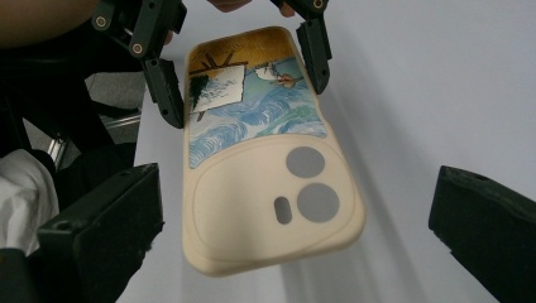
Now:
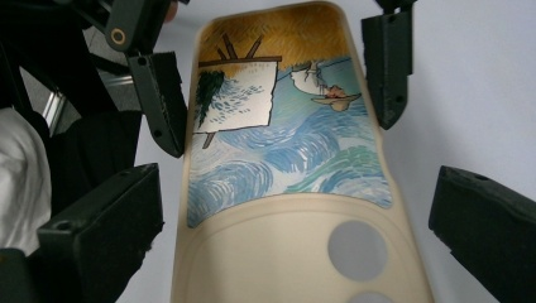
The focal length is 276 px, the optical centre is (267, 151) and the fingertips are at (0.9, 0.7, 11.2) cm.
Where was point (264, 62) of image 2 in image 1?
[236, 66]
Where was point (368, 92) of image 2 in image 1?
[307, 74]
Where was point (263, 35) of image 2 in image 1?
[234, 50]
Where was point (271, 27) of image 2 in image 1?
[239, 45]
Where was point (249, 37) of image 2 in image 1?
[224, 52]
